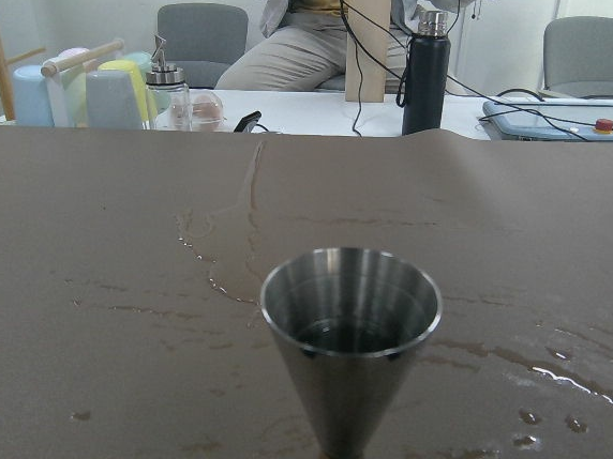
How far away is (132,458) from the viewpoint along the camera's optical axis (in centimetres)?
22.0

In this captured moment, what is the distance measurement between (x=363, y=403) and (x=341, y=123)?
3.121ft

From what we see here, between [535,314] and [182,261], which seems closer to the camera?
[535,314]

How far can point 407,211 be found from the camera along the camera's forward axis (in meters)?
0.438

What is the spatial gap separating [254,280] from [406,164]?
10.56 inches

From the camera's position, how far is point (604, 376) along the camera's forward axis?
10.46 inches

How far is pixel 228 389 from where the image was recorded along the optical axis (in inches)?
10.08

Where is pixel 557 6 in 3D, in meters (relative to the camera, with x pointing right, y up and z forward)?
(1.182, 1.049, 2.306)

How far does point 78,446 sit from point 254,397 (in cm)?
8.1

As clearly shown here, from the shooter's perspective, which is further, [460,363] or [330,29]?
[330,29]

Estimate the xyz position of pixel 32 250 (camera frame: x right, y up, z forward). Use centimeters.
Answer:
(-20.4, -1.6, 37.5)

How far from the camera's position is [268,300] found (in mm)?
133

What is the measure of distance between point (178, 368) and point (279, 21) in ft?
4.690

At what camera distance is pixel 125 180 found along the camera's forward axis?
49.5cm

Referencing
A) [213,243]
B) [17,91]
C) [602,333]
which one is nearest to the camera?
[602,333]

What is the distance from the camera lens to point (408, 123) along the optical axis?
932 millimetres

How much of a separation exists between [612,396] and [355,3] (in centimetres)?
103.3

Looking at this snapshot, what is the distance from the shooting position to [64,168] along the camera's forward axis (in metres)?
0.519

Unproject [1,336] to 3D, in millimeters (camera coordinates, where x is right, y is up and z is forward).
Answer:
(-176, -62, 290)

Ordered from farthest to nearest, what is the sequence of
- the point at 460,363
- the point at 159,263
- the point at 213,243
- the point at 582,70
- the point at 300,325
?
the point at 582,70, the point at 213,243, the point at 159,263, the point at 460,363, the point at 300,325

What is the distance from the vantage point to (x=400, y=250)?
37.9 cm

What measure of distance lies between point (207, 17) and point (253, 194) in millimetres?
2002

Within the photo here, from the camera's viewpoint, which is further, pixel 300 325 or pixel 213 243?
pixel 213 243
